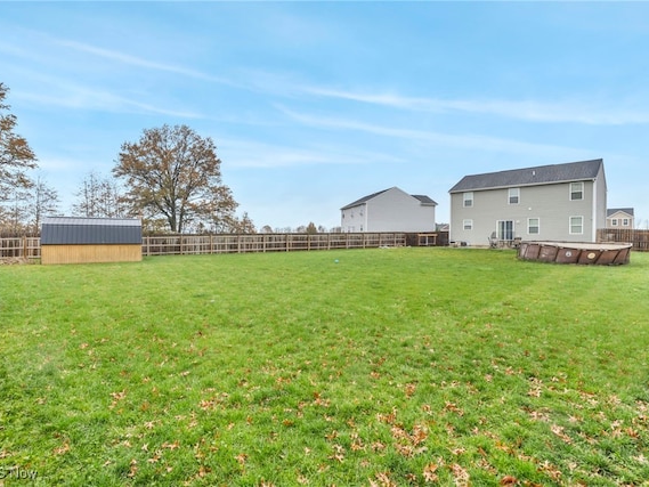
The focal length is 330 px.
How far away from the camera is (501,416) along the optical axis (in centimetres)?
307

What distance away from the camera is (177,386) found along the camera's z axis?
371cm

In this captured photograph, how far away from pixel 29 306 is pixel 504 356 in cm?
860

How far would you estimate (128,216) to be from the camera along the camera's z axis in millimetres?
26833

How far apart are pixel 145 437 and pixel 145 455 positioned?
0.23 meters

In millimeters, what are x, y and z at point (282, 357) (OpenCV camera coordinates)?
(-550, 1512, 4454)

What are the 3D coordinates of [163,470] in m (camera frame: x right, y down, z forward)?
(-1.16, 1.65, 2.48)

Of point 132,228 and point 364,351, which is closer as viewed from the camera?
point 364,351

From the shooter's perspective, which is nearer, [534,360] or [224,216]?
[534,360]

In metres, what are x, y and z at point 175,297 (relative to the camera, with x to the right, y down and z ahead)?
(-3.37, 1.22, 7.73)

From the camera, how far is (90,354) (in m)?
4.56

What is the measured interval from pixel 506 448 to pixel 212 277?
9330 millimetres

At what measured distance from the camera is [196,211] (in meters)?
27.8

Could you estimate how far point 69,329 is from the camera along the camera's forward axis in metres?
5.52

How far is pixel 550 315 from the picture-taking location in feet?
20.3

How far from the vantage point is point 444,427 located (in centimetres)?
292

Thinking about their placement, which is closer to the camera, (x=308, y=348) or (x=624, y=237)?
(x=308, y=348)

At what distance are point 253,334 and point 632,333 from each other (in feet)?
19.8

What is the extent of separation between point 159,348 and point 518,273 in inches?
432

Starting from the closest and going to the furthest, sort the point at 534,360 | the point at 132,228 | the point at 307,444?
the point at 307,444 < the point at 534,360 < the point at 132,228

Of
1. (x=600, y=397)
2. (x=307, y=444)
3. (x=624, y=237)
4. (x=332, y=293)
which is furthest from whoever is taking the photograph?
(x=624, y=237)

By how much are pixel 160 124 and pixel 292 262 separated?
65.1 feet

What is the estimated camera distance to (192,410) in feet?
10.7
